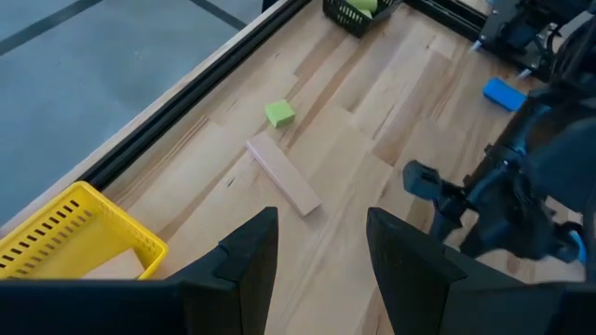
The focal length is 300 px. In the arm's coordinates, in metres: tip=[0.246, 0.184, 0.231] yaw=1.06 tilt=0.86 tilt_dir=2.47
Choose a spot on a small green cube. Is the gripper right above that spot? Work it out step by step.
Small green cube: at (280, 113)
Where the gripper would land: (269, 297)
Error right in the image ~ 0.004 m
Error up in the image ~ 0.237 m
Image right, in the arm's axes = (cos(yaw), sin(yaw)) = (cos(1.06), sin(1.06)) = (0.489, 0.872)
Image up, in the arm's axes = (-sin(yaw), cos(yaw)) = (-0.872, 0.489)
Move = error right * image right + error up * image up = 0.004 * (0.489, 0.872) + 0.237 * (-0.872, 0.489) = (-0.205, 0.119) m
Target = tip + move = (0.246, 0.184) + (-0.205, 0.119) = (0.041, 0.303) m
Length of the move = sqrt((-0.205)**2 + 0.119**2) = 0.237 m
Lined up (within 0.02 m)? 0.237 >= 0.02, so no
